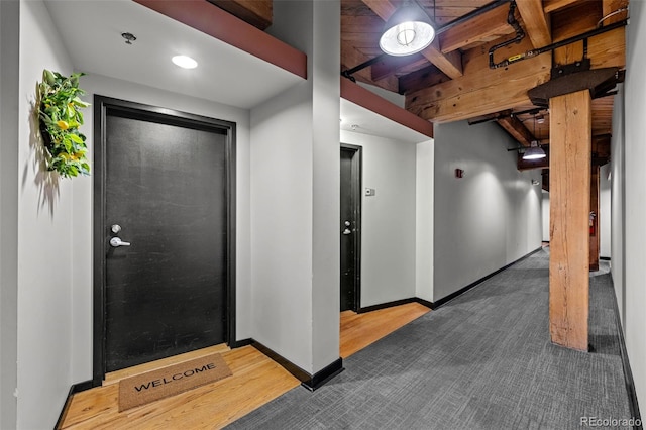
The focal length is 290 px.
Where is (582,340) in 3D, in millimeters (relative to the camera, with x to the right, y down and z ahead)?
(2336, 1129, 2600)

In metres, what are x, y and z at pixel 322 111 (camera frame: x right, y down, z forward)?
(0.00, -0.76, 2.13)

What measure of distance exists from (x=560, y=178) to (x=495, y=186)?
3.37m

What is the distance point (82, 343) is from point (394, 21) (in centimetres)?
296

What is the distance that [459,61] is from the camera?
3.39 m

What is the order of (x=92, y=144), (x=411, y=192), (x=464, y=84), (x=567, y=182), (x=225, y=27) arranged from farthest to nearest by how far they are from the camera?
(x=411, y=192) → (x=464, y=84) → (x=567, y=182) → (x=92, y=144) → (x=225, y=27)

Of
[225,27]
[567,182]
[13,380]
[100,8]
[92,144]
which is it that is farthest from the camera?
[567,182]

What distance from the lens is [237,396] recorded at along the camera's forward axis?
200 cm

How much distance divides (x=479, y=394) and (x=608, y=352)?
5.11 ft

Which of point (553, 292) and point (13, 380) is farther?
point (553, 292)

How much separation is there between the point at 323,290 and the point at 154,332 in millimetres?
1449

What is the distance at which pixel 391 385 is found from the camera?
6.91 feet

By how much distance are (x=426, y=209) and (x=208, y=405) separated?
10.7ft

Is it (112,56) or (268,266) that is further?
(268,266)

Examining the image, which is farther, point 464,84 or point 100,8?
point 464,84

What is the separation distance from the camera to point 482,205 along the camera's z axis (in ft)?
17.1

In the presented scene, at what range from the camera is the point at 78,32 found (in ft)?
5.15

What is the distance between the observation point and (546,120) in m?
5.65

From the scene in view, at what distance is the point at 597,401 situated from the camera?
1.93 meters

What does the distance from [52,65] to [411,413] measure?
2.87 meters

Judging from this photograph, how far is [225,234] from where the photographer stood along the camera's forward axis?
8.86 ft

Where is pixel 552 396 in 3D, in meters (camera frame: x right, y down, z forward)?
(1.57, 1.24, 1.98)

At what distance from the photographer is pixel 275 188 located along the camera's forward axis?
7.96 ft
